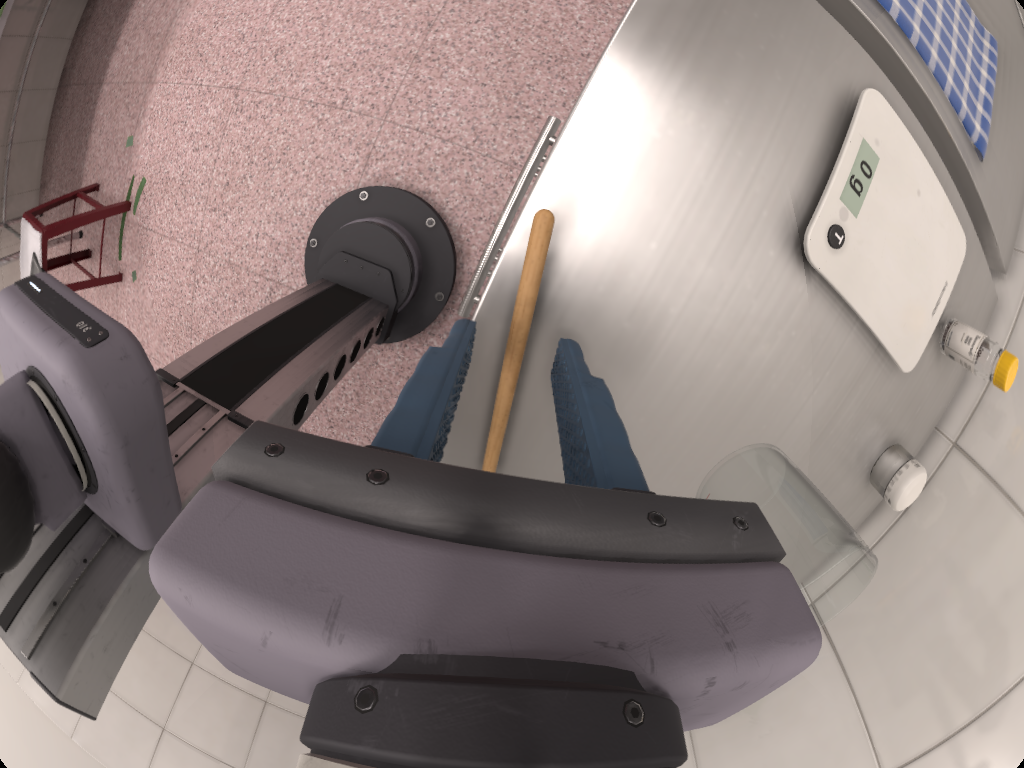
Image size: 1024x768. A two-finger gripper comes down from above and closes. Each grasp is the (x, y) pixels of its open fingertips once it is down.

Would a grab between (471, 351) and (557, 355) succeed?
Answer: Yes

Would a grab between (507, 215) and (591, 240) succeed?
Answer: No

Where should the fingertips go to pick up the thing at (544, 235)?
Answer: [[488, 348], [538, 357]]

